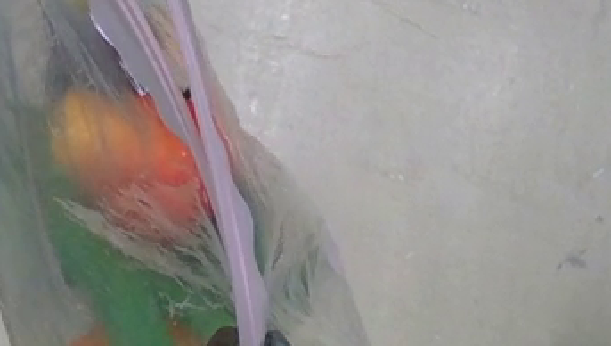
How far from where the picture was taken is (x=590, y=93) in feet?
1.518

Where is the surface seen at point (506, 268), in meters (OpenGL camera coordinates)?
(0.111, -0.053, -0.437)

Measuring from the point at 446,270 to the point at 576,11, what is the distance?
0.582ft

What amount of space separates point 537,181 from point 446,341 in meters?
0.106

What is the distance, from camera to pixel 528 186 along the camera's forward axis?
17.61 inches

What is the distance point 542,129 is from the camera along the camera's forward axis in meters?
0.454

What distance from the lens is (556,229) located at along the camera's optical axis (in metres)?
0.446

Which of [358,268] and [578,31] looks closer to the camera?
[358,268]

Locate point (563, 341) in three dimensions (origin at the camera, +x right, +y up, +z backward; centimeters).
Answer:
(14.1, -9.2, -43.6)

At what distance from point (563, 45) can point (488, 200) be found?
10.7cm

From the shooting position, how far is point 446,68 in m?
0.451

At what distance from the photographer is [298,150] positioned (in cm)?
43.0

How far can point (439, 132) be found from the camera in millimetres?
444

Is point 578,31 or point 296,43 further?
point 578,31

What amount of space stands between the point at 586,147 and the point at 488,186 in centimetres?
6.5

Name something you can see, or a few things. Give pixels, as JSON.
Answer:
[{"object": "pink zip strip", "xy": [203, 145]}]

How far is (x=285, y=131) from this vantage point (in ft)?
1.412
